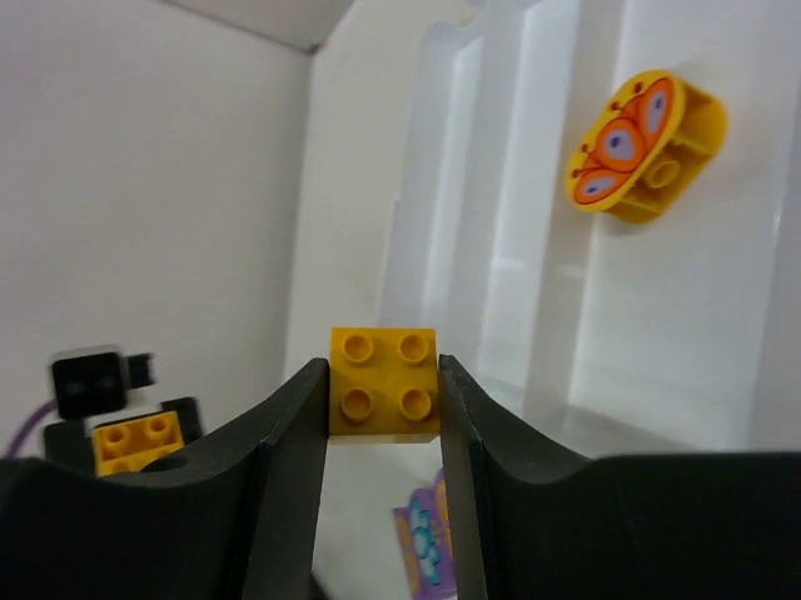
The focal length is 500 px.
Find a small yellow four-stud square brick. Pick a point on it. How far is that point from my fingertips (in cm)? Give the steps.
Where the fingertips would meet: at (385, 367), depth ~ 14.9 cm
Small yellow four-stud square brick: at (384, 381), depth ~ 13.9 cm
Forward = object depth - fingertip depth = 13.9 - 14.9 = -1.0 cm
Right of the fingertips ~ 0.0 cm
Down from the fingertips ~ 0.3 cm
Straight-line distance = sqrt(forward**2 + right**2 + down**2) = sqrt((-1.0)**2 + 0.0**2 + 0.3**2) = 1.0 cm
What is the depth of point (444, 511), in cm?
30.1
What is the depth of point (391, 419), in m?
0.135
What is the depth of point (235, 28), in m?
0.778
